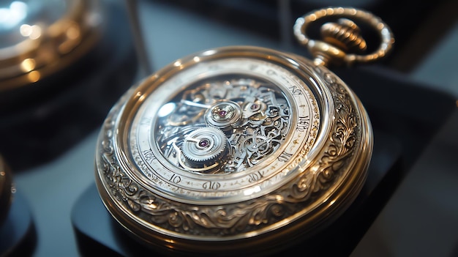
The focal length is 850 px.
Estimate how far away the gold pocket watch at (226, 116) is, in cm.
14.8
